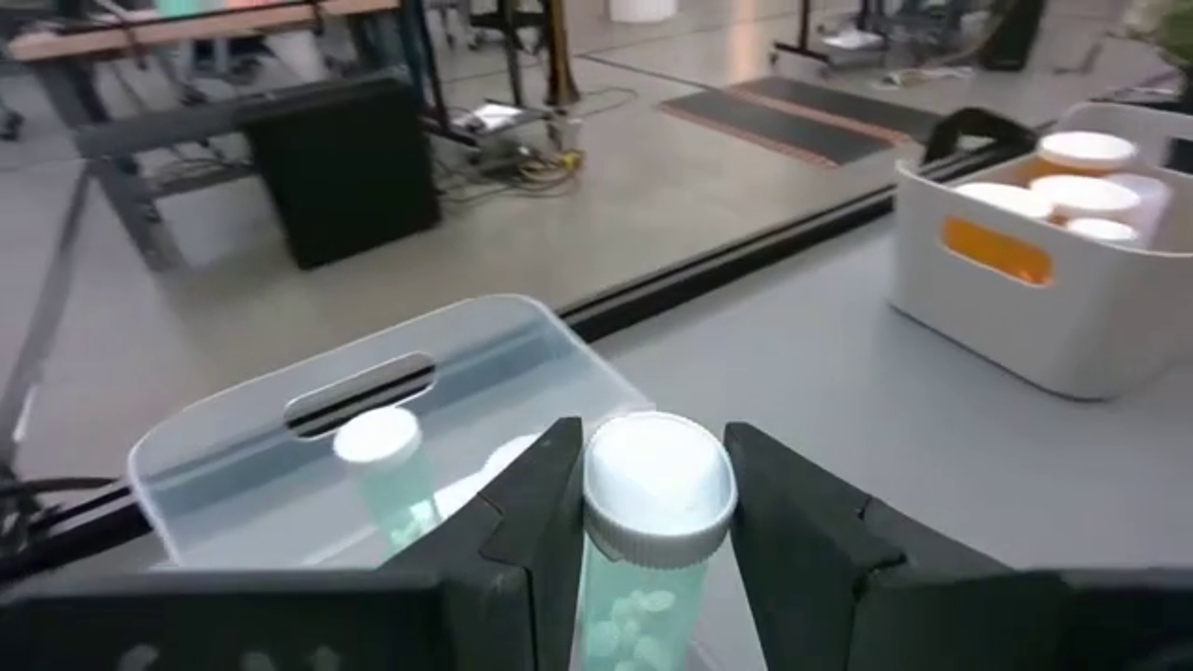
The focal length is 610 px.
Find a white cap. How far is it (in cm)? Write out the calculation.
Pixel: (660, 487)
Endpoints: (659, 412), (659, 567)
Size in pixels = 567 - 412 = 155 px
True size: about 2.6 cm
Distance from the camera = focal length * true size / size in pixels = 610 * 2.6 / 155 = 10.2 cm
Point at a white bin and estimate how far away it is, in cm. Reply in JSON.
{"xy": [1074, 315], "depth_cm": 26.3}
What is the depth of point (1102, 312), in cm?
25.8
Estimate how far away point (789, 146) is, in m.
2.913
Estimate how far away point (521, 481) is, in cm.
8.0
